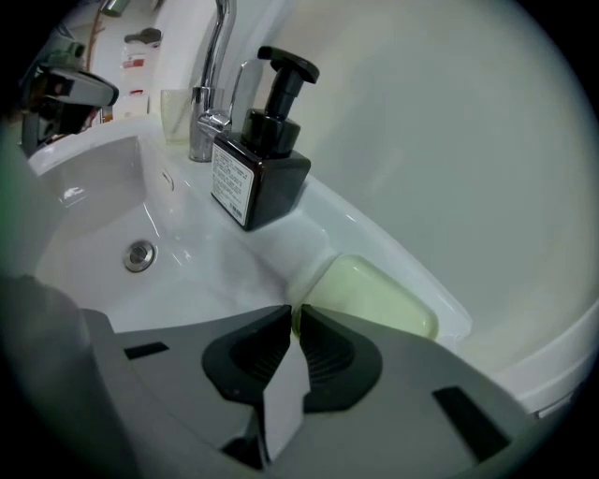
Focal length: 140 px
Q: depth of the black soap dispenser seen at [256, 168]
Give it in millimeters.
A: 88
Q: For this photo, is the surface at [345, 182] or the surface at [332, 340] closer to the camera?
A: surface at [332, 340]
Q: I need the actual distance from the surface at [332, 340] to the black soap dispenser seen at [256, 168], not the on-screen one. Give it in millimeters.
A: 117
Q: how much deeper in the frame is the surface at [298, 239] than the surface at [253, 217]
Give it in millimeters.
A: 35
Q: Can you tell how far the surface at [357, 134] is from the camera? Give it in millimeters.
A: 143
